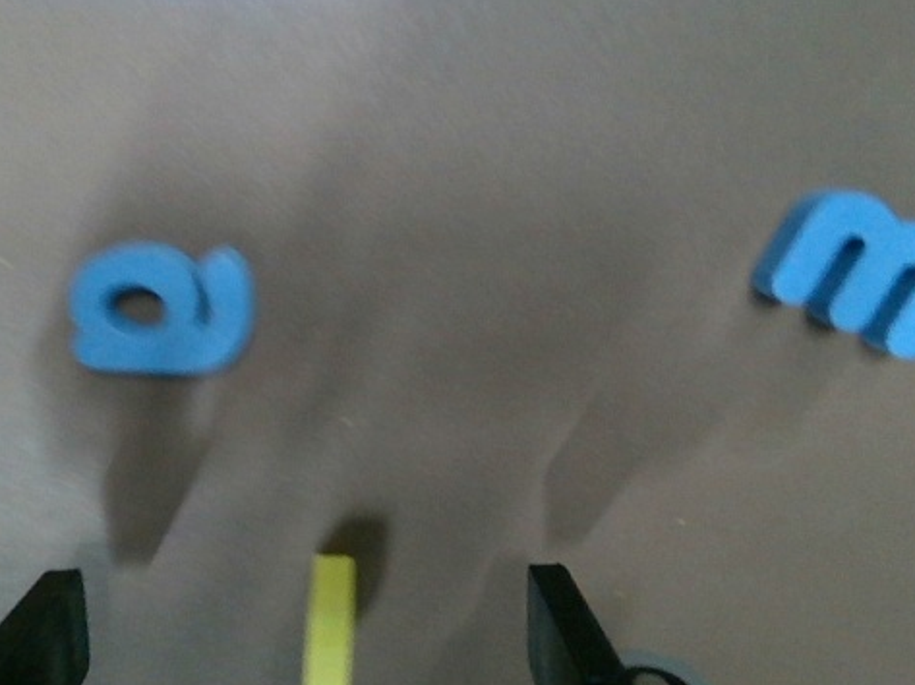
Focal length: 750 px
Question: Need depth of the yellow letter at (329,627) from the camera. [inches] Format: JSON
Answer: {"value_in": 5.6}

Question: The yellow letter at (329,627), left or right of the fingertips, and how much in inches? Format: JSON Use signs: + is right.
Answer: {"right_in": 0.2}

